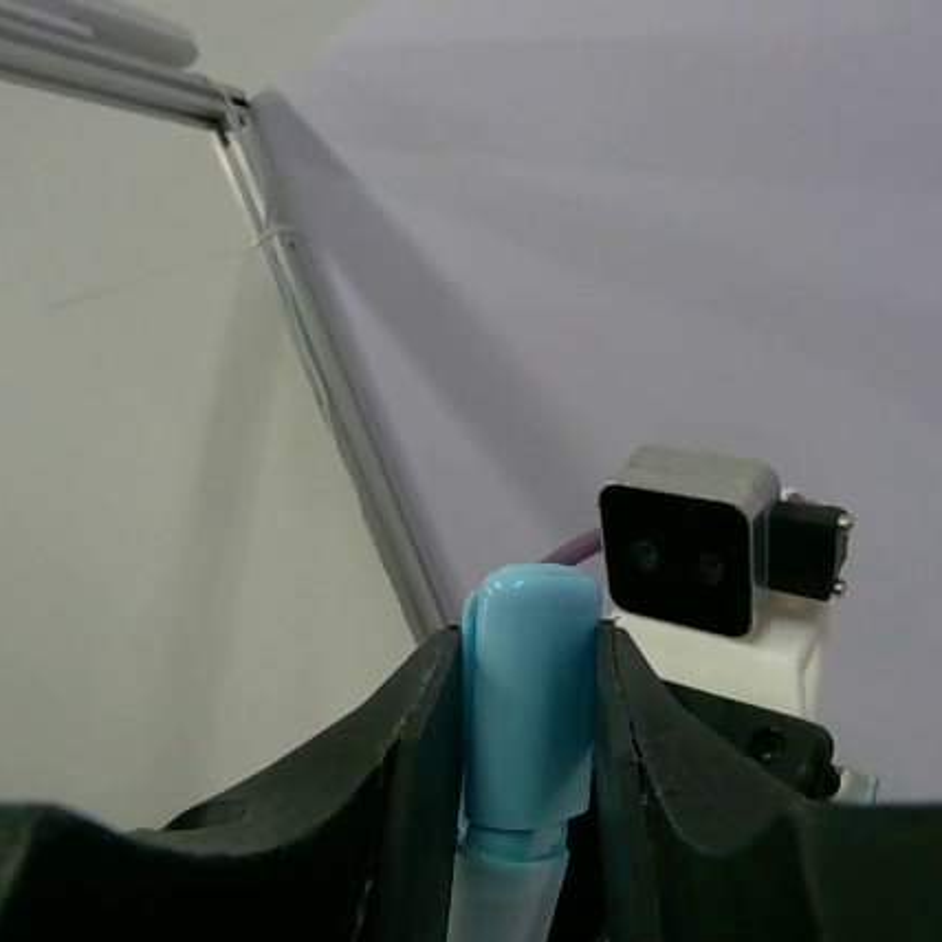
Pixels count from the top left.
Query: In this image, how far are the gripper's fingertips from the small blue pen cap at x=531, y=617, in mm?
Result: 17 mm
